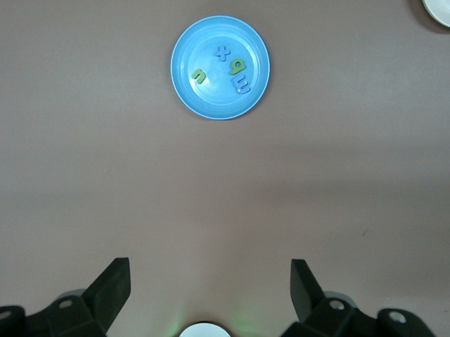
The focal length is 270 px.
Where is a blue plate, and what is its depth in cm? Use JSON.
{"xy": [219, 63], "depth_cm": 56.1}
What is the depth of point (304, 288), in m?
0.12
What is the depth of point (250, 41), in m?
0.54
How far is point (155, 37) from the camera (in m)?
0.56
